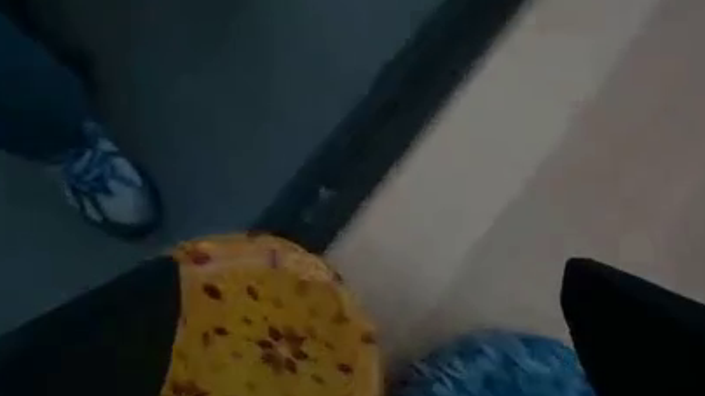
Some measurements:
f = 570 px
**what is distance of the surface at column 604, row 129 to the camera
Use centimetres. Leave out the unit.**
18.1

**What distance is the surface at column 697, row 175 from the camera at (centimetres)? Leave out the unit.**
18.2

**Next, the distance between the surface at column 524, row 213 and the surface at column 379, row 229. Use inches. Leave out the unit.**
1.7

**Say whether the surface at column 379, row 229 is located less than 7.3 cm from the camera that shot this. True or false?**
false

